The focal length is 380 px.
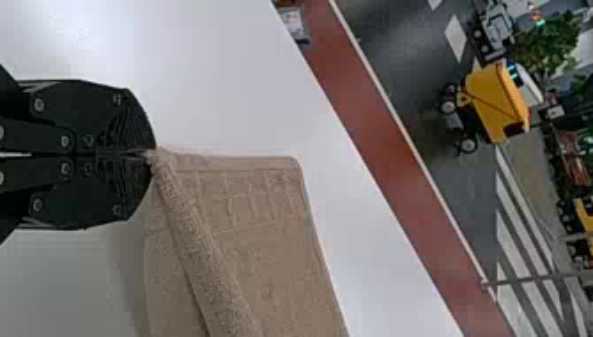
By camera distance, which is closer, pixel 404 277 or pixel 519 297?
pixel 404 277

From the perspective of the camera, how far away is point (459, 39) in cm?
700.2

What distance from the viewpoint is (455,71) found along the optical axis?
19.035 ft

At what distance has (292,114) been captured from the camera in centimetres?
48.7

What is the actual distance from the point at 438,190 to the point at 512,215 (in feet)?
8.035

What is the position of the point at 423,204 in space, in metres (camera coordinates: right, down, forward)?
(1.017, 0.288, 3.116)

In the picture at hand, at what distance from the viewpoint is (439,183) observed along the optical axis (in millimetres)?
3612

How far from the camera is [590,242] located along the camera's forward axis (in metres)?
6.846

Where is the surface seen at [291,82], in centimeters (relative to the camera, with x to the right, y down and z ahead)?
(-0.7, -11.4, 50.6)

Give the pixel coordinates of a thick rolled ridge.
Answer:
[213, 272]

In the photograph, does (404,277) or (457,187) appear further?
(457,187)

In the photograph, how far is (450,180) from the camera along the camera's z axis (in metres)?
3.892

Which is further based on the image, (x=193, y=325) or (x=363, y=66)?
(x=363, y=66)

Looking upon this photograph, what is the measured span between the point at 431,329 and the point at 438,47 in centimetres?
554.2

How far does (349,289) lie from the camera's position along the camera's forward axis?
0.465 metres

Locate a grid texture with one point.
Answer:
(248, 201)

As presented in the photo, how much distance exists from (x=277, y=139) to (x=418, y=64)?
4.311 m

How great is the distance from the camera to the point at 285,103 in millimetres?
481

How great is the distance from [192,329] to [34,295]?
0.334 ft
